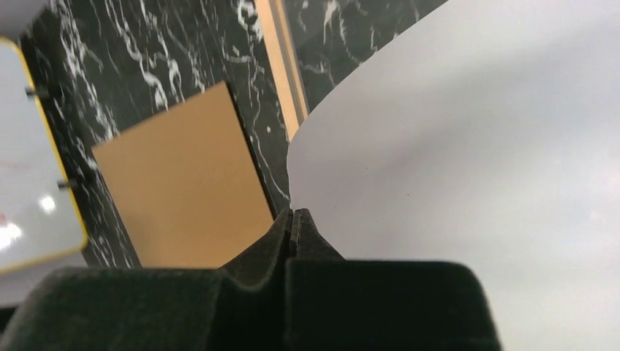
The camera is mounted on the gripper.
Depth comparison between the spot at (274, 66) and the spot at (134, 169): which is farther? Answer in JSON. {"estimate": "spot at (134, 169)"}
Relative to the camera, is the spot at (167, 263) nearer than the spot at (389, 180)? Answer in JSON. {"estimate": false}
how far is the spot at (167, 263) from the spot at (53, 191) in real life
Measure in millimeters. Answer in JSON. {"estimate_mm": 233}
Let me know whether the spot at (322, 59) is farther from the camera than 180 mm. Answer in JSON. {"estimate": true}
